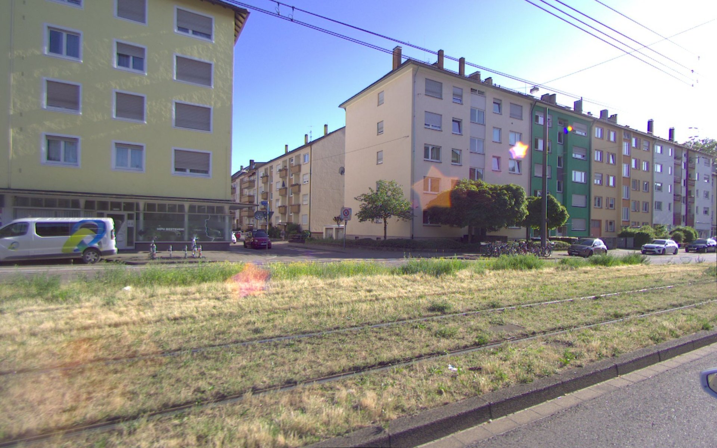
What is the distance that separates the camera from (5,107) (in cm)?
1874

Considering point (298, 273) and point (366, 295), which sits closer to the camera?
point (366, 295)

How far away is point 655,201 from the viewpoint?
5655 centimetres

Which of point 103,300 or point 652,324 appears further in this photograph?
point 103,300

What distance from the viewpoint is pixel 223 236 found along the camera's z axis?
2421 centimetres

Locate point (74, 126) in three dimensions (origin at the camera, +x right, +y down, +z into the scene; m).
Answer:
(-15.71, -5.28, 20.12)

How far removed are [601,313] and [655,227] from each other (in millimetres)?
57050

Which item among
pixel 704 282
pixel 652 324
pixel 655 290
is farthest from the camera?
pixel 704 282

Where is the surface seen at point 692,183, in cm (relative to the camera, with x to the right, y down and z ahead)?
(5651, -708, 6274)

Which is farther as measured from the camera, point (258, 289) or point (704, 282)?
point (704, 282)

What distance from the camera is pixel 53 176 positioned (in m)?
19.7

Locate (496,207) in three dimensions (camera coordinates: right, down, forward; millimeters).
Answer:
(10207, -1359, 27678)

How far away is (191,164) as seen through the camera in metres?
23.2

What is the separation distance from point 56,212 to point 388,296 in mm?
21278

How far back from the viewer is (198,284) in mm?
8639

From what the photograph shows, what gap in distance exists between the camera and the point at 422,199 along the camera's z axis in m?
32.7

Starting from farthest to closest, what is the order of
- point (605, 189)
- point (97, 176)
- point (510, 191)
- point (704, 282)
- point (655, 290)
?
1. point (605, 189)
2. point (510, 191)
3. point (97, 176)
4. point (704, 282)
5. point (655, 290)

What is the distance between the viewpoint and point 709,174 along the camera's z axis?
6780cm

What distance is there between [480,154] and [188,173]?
26.7m

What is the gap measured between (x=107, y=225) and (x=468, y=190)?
23.0m

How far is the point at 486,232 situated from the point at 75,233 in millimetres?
32554

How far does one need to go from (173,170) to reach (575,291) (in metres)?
22.2

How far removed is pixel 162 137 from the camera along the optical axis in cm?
2231
